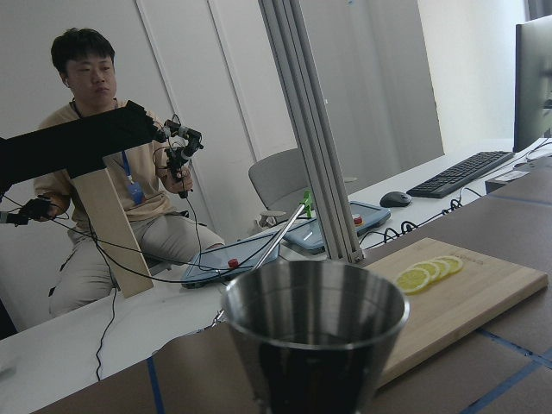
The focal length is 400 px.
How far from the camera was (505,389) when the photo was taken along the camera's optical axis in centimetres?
41.6

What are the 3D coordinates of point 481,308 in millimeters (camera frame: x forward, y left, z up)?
(526, -270, -130)

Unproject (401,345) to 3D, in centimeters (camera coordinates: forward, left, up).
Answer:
(50.2, -15.6, -17.0)

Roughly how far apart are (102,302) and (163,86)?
5.225 feet

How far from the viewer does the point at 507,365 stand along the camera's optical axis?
446mm

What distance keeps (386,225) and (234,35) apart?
191.4 centimetres

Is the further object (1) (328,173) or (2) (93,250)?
(2) (93,250)

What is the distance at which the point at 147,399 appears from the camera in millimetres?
570

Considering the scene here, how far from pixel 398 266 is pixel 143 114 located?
860 mm

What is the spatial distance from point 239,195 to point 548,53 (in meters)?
1.957

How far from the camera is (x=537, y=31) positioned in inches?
39.82

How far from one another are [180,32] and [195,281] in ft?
6.120

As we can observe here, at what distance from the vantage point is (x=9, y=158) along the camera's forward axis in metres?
1.078

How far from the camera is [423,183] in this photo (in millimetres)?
1434

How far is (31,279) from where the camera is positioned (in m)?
2.262

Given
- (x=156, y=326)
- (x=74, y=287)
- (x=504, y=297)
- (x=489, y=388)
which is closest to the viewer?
(x=489, y=388)

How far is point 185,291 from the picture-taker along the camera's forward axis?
1.159 m

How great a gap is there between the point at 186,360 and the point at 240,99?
224.2 centimetres

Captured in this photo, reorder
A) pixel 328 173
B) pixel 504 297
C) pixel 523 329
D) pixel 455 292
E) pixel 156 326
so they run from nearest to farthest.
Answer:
pixel 523 329 < pixel 504 297 < pixel 455 292 < pixel 328 173 < pixel 156 326

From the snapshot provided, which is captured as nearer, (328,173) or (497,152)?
(328,173)

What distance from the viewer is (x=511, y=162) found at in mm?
1414

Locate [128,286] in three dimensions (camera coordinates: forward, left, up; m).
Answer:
(1.231, 0.452, -0.238)
